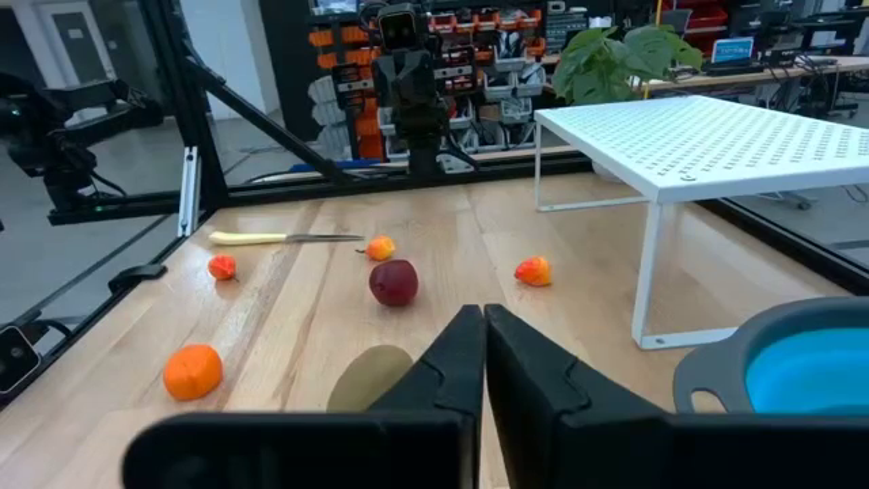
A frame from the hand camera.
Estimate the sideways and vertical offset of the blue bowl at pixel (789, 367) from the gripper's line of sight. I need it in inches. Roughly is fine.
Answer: 7 in to the right, 4 in down
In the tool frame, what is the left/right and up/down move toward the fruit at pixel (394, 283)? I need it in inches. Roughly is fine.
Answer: 2 in to the left, 5 in down
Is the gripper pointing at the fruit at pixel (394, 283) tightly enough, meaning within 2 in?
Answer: No
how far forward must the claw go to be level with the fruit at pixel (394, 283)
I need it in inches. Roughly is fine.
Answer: About 11 in
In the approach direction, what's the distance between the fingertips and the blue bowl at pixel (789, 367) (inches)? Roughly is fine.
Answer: About 4 in
